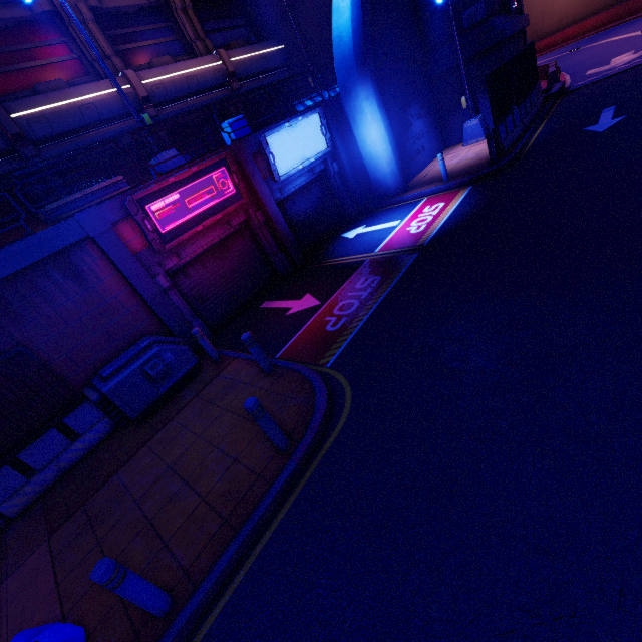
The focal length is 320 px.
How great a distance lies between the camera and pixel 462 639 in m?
2.69

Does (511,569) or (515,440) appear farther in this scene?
(515,440)

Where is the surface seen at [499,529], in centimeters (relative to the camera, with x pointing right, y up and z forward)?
(177, -207, 319)

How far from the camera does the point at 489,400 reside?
4.38 meters

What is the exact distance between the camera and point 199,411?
7086mm

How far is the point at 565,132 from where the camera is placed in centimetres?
1190

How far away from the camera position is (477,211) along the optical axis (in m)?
9.66

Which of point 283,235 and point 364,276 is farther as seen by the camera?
point 283,235

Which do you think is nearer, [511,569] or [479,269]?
[511,569]

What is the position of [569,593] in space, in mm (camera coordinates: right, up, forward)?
(2038, -2235, 2635)

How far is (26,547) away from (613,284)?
36.6 feet

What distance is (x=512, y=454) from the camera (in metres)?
3.69

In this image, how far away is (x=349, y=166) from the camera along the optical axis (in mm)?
14812

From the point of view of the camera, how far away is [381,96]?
45.1 feet

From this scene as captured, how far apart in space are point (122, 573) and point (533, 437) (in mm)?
4814

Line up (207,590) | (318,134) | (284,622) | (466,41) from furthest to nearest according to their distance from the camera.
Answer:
(466,41)
(318,134)
(207,590)
(284,622)

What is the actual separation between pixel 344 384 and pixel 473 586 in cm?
342

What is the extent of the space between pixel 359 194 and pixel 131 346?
1187 cm

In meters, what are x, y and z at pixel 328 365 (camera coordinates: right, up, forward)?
(0.16, -0.93, 6.68)

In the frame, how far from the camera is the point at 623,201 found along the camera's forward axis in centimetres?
676

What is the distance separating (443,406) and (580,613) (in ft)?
7.76

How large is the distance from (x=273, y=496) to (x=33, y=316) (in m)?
7.28

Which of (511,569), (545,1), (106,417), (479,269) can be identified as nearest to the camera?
(511,569)
